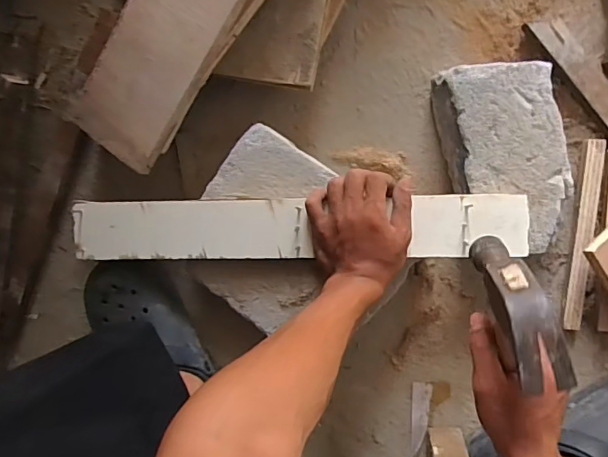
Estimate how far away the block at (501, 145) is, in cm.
55.7
